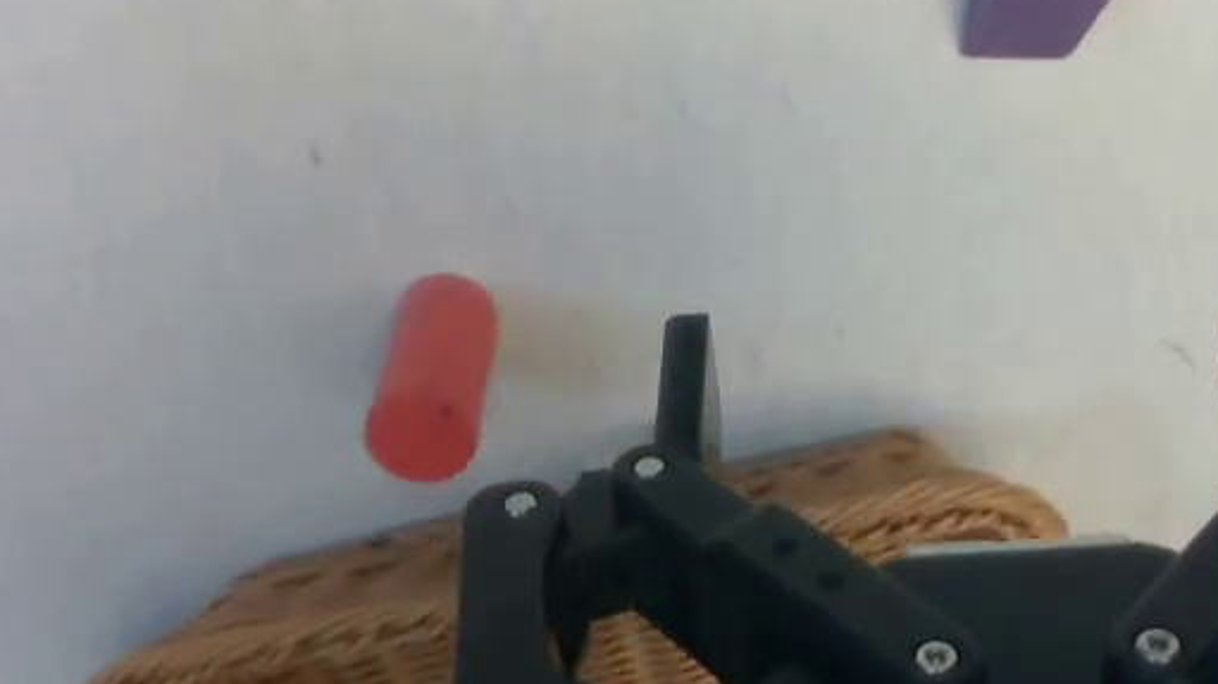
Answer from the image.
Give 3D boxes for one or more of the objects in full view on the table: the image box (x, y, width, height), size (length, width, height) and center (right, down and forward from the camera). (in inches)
- red cylinder: [365, 274, 133, 207], [1.2, 1.1, 2.4], [-1.8, 0.3, 16.0] in

